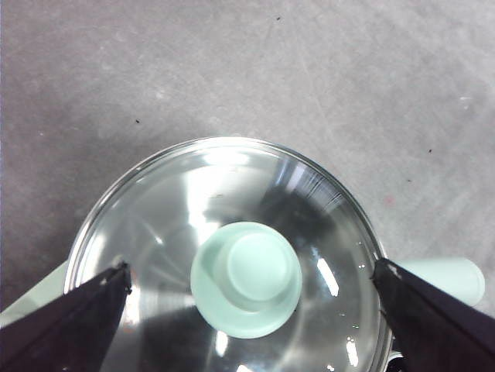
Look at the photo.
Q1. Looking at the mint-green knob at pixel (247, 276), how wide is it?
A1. 0.047 metres

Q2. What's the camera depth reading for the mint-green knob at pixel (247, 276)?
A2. 0.133 metres

